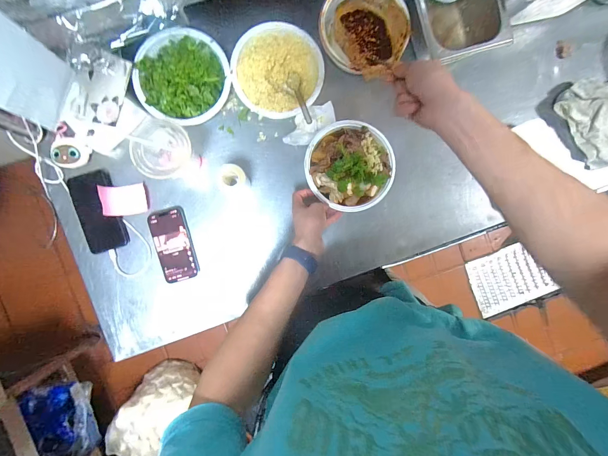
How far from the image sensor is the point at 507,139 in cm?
30.7

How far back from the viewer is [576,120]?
608mm

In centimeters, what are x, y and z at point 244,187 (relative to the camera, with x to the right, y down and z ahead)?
(-12.4, -8.4, 61.1)

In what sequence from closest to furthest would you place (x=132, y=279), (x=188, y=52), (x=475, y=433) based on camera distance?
(x=475, y=433)
(x=188, y=52)
(x=132, y=279)

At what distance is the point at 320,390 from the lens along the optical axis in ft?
0.97

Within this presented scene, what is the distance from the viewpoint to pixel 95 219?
59.2 centimetres

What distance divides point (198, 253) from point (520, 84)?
78.8 centimetres

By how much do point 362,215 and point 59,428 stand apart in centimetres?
136.8

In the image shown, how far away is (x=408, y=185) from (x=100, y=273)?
663mm

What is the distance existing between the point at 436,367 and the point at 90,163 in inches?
26.96

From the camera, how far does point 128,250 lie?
1.969ft

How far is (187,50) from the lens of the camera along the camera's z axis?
1.797 ft

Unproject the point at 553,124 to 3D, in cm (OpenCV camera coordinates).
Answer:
(54.7, -22.6, 64.4)

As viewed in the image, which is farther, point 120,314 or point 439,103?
point 120,314

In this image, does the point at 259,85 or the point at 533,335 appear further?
the point at 533,335

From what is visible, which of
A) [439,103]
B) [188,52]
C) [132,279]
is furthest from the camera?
[132,279]

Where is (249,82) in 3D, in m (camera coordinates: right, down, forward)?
(-0.103, -0.275, 0.555)

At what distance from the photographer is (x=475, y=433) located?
0.20 m

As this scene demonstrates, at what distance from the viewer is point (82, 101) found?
1.580ft

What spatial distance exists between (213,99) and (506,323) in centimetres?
166.2

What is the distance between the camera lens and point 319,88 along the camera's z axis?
56.1 cm

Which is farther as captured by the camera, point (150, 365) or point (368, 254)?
point (150, 365)

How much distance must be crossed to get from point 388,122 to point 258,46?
0.965 ft
